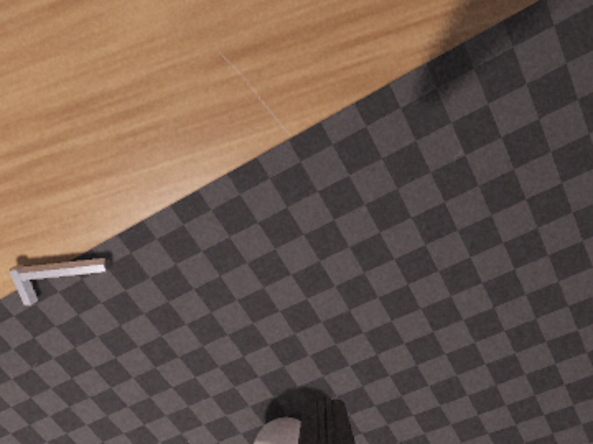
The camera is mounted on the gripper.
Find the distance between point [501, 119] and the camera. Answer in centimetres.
19.8 cm.

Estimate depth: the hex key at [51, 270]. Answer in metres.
0.229 m.

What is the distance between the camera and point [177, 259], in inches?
9.1 in.

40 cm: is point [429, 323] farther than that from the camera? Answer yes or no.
No.

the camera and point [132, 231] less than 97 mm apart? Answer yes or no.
No.

